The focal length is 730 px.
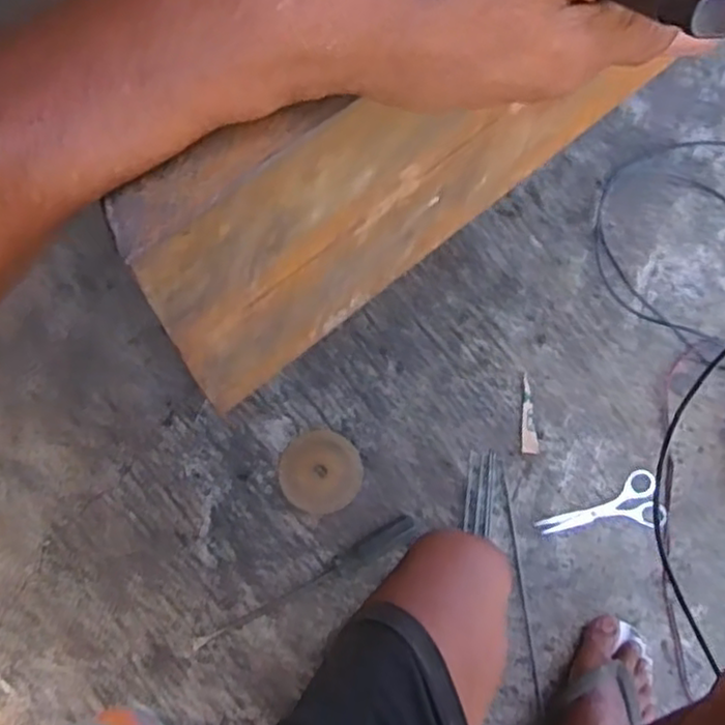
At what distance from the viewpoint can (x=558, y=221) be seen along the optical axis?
39.10 inches

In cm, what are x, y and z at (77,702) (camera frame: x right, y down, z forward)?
(-31.2, 37.2, 80.3)

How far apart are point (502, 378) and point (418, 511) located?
0.656 feet

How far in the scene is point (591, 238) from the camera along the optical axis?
97.7 cm

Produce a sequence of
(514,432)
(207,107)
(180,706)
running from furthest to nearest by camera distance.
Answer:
(514,432)
(180,706)
(207,107)

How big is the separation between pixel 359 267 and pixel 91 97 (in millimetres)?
154

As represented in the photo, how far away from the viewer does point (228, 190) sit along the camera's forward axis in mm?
208

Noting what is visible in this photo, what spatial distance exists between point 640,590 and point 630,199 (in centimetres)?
52.1

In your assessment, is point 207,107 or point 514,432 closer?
point 207,107

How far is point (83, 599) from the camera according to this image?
0.835 meters

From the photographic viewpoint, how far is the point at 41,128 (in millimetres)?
188

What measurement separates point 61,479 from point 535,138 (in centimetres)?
73.3

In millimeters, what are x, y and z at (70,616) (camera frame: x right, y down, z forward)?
(-329, 287, 829)

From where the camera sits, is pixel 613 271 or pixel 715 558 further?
pixel 613 271

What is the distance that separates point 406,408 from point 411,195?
0.631m

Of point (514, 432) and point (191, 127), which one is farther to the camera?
point (514, 432)

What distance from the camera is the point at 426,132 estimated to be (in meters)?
0.268

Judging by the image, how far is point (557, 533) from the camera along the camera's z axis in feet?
2.866

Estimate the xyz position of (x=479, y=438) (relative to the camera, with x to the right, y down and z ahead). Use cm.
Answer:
(14.4, 9.4, 90.2)

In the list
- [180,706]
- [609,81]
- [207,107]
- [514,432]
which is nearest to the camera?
[207,107]

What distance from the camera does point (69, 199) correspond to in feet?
0.647

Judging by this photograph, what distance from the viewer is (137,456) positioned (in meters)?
0.889

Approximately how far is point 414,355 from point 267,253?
68.9cm
